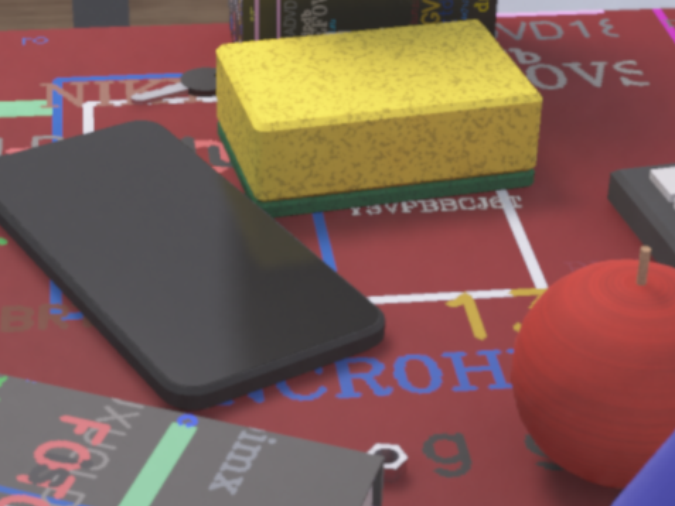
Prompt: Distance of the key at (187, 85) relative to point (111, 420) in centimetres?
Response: That's roughly 24.5 centimeters.

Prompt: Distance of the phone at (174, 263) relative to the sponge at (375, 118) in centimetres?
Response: That's roughly 8.3 centimeters.

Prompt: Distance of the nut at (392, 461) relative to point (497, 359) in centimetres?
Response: That's roughly 5.8 centimeters.

